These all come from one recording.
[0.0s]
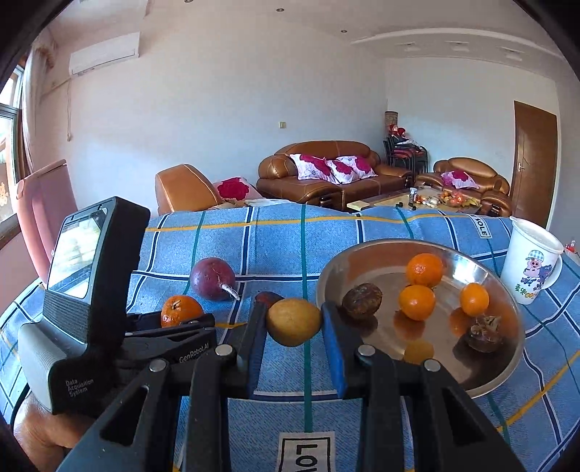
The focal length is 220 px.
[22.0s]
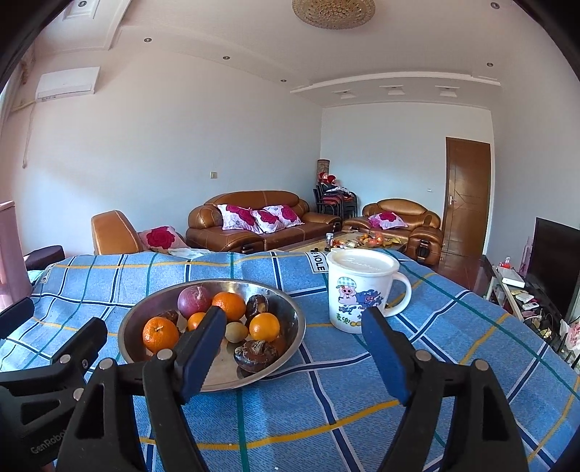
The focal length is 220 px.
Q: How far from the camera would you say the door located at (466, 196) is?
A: 3.0 metres
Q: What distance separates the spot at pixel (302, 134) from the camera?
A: 3.9 metres
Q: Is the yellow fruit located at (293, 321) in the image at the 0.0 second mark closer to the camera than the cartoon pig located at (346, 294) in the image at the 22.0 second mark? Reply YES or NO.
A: YES
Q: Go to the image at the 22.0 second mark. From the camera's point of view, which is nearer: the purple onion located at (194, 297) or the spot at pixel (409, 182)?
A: the purple onion located at (194, 297)
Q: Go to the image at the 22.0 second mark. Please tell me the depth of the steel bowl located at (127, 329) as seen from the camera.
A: 0.2 metres
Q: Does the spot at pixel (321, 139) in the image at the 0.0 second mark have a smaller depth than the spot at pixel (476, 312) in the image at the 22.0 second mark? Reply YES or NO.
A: NO
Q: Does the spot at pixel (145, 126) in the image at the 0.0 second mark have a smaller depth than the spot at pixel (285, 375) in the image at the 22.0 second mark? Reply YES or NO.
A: NO
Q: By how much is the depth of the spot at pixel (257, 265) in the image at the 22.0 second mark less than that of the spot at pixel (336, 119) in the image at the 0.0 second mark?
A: 2.6 metres
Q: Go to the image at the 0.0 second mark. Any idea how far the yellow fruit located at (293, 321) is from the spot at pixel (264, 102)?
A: 2.9 metres
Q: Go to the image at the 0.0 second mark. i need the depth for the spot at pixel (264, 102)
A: 2.3 metres
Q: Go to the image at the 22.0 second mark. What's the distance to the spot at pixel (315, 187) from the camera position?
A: 4.4 metres
